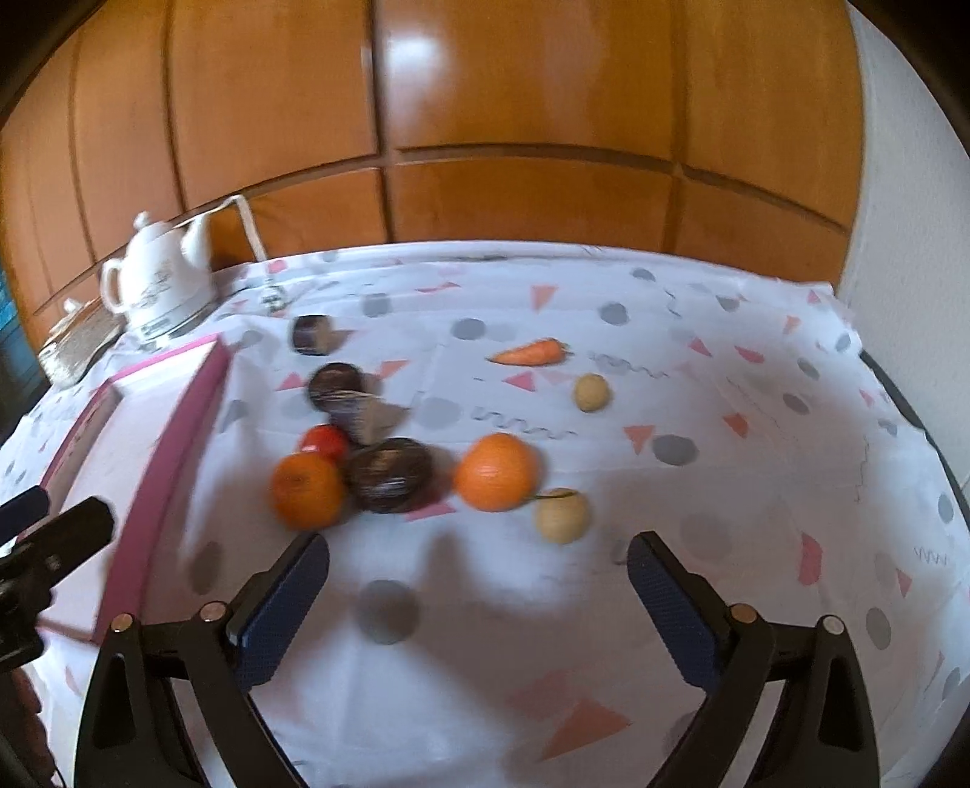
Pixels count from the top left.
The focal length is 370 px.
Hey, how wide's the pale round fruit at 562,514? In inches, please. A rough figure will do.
1
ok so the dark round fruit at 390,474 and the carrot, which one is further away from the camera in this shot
carrot
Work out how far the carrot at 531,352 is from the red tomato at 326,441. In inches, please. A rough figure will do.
7
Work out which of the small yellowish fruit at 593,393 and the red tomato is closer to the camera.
red tomato
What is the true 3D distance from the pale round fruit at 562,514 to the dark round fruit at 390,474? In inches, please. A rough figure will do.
3
